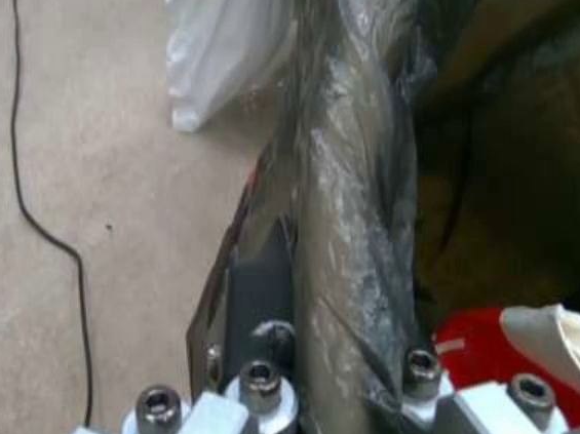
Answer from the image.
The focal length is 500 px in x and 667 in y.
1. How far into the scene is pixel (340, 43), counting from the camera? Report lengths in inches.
Roughly 4.9 in
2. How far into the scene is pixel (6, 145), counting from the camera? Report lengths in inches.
Roughly 31.3 in
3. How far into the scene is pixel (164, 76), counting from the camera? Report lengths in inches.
Roughly 36.0 in
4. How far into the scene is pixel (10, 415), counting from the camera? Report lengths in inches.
Roughly 20.7 in
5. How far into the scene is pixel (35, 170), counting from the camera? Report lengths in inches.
Roughly 29.9 in
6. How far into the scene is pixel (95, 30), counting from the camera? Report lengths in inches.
Roughly 39.7 in
